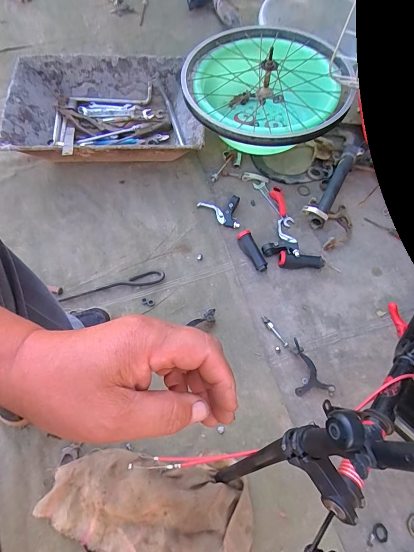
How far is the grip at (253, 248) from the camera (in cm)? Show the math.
Opposite edges: (240, 232), (262, 272)
Real size ≈ 10.9 cm
Apparent size = √((262 - 240)² + (272 - 232)²) = 46 px
Focal length ≈ 330 px
Depth = focal length · real size / apparent size = 330 · 10.9 / 46 = 78.2 cm
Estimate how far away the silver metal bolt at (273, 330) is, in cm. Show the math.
Opposite edges: (261, 317), (288, 347)
Real size ≈ 8.8 cm
Apparent size = √((288 - 261)² + (347 - 317)²) = 40 px
Depth = focal length · real size / apparent size = 330 · 8.8 / 40 = 72.6 cm
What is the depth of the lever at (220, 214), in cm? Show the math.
Opposite edges: (196, 205), (238, 205)
Real size ≈ 10.3 cm
Apparent size = 238 - 196 = 42 px
Depth = focal length · real size / apparent size = 330 · 10.3 / 42 = 80.9 cm
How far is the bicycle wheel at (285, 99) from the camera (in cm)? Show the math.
Opposite edges: (182, 91), (354, 91)
Real size ≈ 40.6 cm
Apparent size = 354 - 182 = 172 px
Depth = focal length · real size / apparent size = 330 · 40.6 / 172 = 77.9 cm
